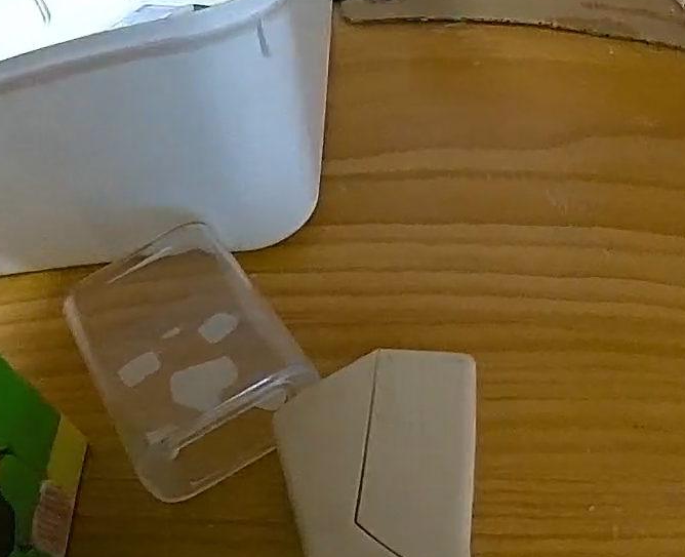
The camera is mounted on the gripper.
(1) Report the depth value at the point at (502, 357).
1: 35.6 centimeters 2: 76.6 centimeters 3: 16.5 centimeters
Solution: 3
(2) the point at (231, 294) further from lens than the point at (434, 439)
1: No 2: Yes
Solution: 2
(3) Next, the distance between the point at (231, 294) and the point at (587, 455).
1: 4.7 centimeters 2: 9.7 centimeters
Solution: 2
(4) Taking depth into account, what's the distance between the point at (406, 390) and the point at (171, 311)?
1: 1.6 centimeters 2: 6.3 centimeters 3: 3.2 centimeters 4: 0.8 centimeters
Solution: 2
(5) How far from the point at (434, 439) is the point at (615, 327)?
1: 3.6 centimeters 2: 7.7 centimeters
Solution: 2
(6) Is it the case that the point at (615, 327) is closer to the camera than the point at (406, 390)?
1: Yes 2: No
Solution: 2
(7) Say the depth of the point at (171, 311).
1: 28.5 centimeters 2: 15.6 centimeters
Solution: 2
